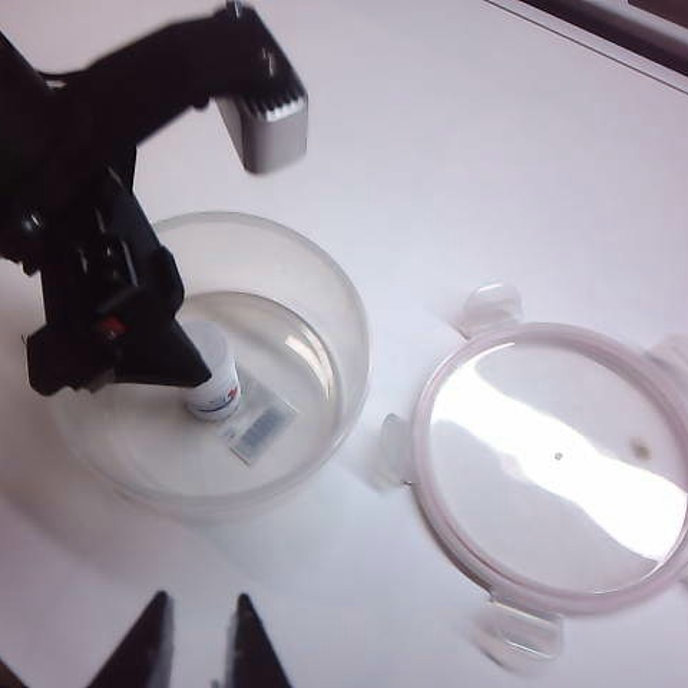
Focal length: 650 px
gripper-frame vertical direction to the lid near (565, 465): Down.
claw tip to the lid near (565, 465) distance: 307 millimetres.
